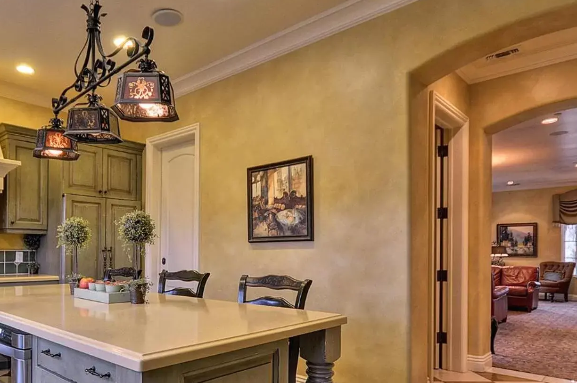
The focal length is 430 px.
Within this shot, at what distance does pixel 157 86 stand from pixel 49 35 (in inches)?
91.6

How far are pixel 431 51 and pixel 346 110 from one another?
0.66m

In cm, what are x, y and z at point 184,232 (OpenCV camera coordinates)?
(-115, 45, 456)

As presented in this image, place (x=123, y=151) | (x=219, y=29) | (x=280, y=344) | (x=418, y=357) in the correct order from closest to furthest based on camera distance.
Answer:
(x=280, y=344) < (x=418, y=357) < (x=219, y=29) < (x=123, y=151)

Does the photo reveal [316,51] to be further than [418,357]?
Yes

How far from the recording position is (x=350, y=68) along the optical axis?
3.39 m

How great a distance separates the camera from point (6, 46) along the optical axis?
359 centimetres

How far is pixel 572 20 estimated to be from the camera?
2831mm

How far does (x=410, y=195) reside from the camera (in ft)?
9.92

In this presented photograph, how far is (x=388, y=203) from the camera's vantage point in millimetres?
3095

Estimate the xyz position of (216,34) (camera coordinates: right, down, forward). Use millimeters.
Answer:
(-628, -1299, 3678)

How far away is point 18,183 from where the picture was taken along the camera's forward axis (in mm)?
4080

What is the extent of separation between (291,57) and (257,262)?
1761 millimetres

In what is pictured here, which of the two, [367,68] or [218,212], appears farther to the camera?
[218,212]

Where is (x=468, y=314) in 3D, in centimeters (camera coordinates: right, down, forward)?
(168, 120, 433)

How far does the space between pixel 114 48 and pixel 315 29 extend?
1706 millimetres

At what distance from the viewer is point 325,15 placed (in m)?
3.47

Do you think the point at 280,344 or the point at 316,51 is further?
the point at 316,51

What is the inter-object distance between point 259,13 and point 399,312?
7.89 ft

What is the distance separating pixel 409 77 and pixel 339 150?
0.67 meters

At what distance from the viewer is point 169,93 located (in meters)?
1.90

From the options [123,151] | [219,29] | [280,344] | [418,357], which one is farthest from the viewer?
[123,151]

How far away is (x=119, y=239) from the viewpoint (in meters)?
4.69
